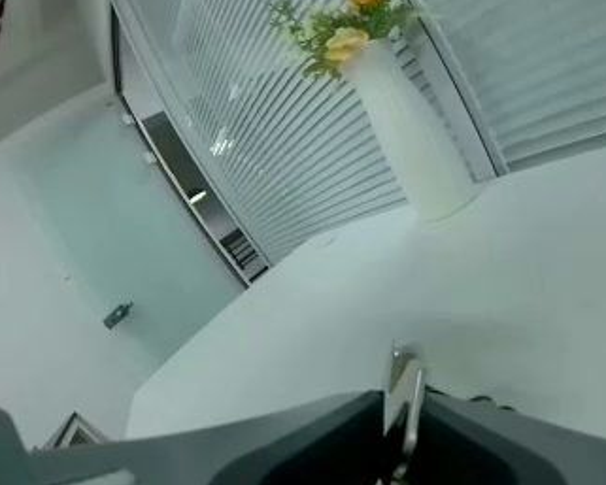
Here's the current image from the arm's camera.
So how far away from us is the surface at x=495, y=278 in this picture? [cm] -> ~19cm
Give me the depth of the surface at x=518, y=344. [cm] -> ~13cm
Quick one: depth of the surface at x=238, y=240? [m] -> ~2.69m
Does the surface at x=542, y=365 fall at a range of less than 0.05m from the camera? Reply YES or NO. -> NO
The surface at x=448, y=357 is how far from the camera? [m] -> ~0.16m
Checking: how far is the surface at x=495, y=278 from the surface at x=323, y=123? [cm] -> ~51cm
